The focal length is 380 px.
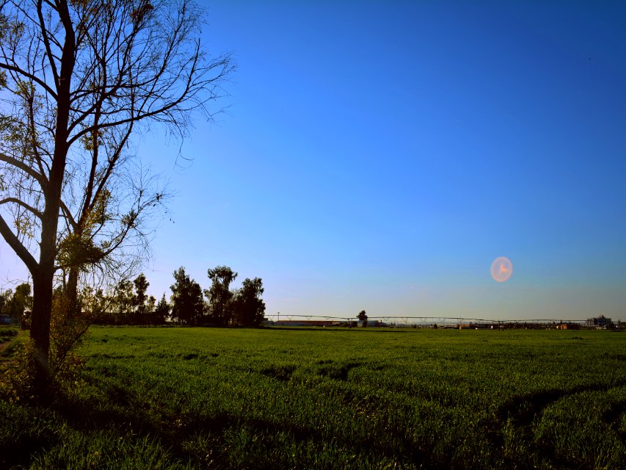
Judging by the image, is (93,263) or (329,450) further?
(93,263)

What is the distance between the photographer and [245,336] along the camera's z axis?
160 feet

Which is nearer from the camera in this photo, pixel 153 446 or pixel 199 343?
pixel 153 446

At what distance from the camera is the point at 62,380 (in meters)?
9.63

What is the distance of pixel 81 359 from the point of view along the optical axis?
11.5m

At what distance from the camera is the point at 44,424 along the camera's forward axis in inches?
269

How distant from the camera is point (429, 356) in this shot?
22.0 meters

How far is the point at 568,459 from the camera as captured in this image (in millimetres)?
6466

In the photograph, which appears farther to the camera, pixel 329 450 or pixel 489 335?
pixel 489 335

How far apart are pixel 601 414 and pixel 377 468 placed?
22.7ft

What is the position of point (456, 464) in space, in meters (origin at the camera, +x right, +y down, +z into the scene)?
(2.30, 3.69, 6.05)

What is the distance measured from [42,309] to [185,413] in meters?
4.50

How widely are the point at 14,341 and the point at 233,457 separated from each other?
3740 centimetres

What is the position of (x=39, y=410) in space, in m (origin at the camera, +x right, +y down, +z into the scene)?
(-5.72, 3.67, 7.82)

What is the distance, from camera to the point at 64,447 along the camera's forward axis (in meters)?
5.66

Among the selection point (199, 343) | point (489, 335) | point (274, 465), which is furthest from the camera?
point (489, 335)

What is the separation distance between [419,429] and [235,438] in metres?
3.57

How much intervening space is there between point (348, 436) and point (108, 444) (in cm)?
402

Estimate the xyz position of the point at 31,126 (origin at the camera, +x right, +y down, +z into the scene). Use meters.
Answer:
(-7.89, -3.03, 10.46)

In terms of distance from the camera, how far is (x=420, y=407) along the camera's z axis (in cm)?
907

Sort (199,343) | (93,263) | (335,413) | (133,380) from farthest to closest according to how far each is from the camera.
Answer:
1. (199,343)
2. (133,380)
3. (93,263)
4. (335,413)

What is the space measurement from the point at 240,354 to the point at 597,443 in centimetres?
1883

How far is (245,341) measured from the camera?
36.2 metres
